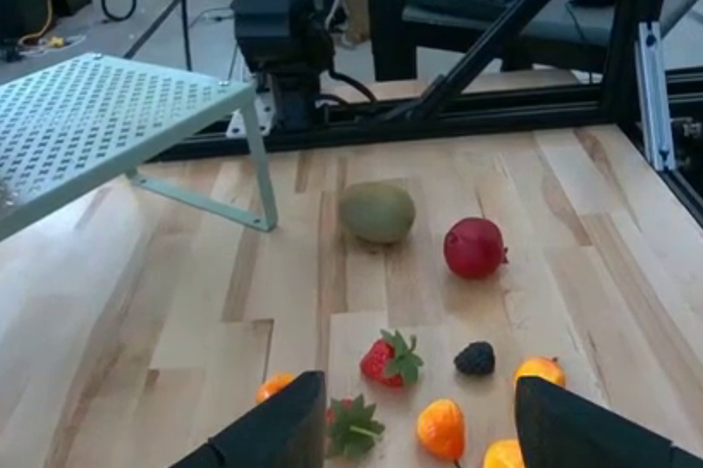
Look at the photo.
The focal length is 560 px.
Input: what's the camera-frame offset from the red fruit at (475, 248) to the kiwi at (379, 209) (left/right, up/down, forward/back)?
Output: Left by 7.2 cm, up by 3.7 cm, forward by 4.4 cm.
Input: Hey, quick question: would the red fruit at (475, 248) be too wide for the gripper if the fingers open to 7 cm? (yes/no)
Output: No.
